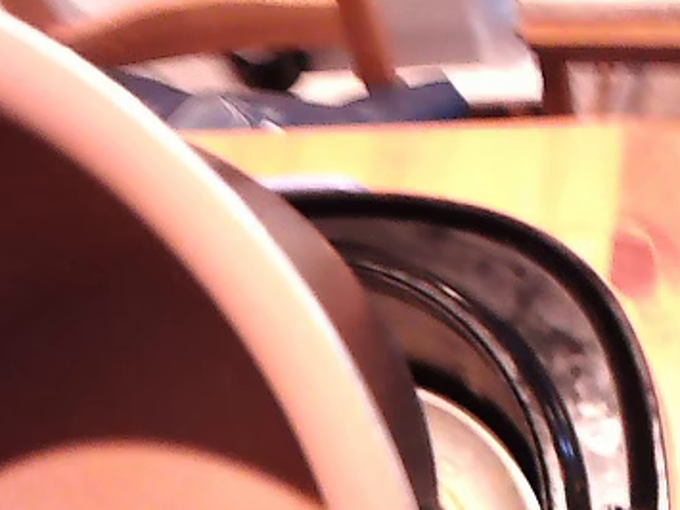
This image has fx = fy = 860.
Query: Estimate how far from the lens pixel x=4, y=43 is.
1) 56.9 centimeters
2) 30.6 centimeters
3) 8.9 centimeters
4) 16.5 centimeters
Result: 3)
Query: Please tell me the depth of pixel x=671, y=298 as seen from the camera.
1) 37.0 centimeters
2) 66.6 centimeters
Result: 1)
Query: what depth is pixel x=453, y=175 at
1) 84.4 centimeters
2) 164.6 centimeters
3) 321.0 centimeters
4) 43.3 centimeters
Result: 4)
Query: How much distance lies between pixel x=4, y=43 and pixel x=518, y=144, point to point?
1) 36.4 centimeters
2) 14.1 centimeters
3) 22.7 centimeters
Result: 1)
